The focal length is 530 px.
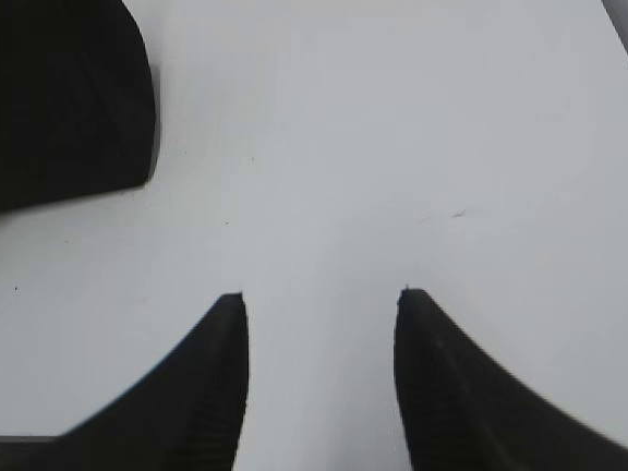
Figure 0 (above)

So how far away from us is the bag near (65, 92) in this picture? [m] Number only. 0.364
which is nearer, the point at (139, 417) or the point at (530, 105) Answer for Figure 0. point at (139, 417)
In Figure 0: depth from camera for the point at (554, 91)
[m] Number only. 0.449
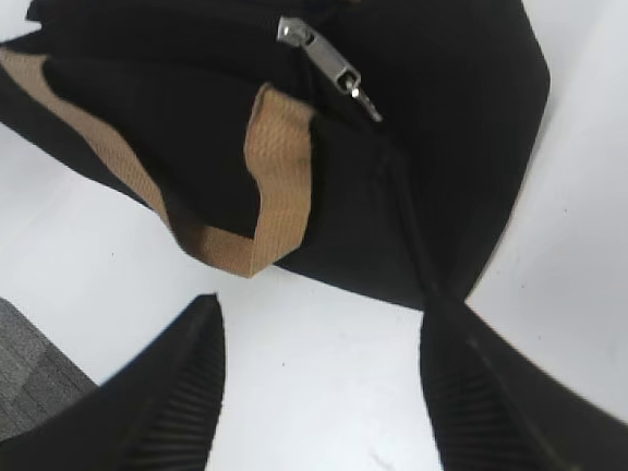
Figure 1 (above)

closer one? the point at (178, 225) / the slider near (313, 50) slider near (313, 50)
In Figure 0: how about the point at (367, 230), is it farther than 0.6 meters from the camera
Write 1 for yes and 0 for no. 0
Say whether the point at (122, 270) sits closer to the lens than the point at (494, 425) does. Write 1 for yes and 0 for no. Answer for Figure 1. 0
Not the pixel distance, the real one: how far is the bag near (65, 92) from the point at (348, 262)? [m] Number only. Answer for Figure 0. 0.222
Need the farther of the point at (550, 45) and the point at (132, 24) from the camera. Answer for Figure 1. point at (550, 45)
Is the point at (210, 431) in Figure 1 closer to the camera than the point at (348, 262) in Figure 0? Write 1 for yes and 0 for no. 1
